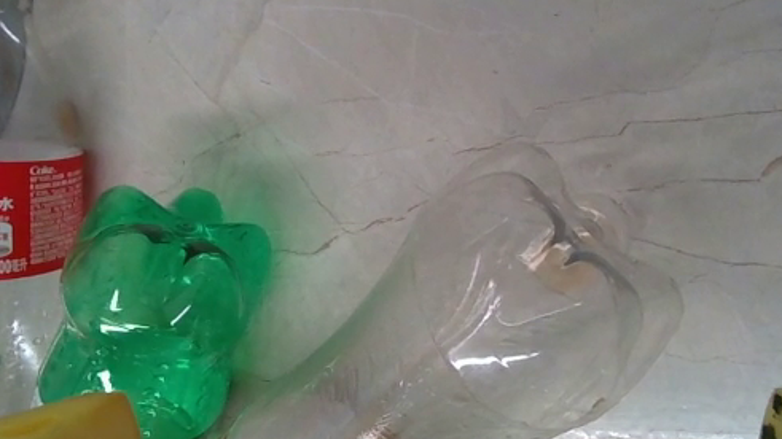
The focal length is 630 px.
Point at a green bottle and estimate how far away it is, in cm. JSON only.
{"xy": [164, 285], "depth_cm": 18.3}
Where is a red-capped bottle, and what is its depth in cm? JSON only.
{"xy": [8, 158], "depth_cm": 22.7}
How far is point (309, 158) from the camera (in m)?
0.21
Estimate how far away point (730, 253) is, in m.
0.15
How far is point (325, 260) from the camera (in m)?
0.21
